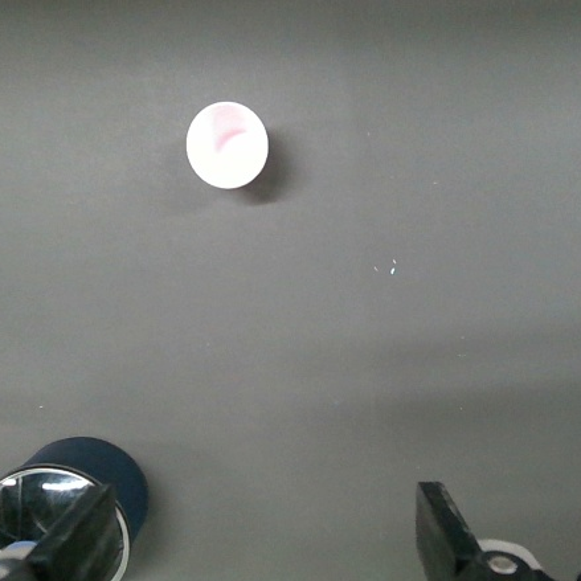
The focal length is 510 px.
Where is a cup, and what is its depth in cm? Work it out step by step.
Location: (225, 143)
Opposite edges: (227, 102), (227, 188)
Size in pixels = 188 - 102 = 86 px
Real size ≈ 8.2 cm
Depth = focal length · real size / size in pixels = 510 · 8.2 / 86 = 48.6 cm
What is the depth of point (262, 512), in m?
0.637
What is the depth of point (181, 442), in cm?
61.9
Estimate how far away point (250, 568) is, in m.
0.654
